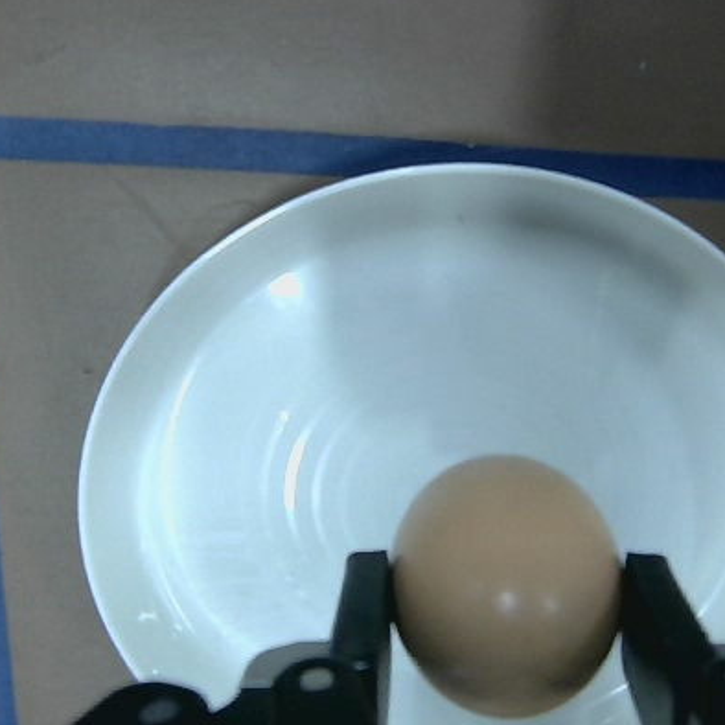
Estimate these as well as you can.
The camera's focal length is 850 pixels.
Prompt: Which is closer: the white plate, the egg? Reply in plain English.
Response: The egg, I think.

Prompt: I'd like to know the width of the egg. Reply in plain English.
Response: Close to 3.7 cm.

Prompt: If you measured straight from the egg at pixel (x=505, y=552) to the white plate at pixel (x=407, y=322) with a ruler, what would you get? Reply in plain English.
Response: Close to 7.6 cm.

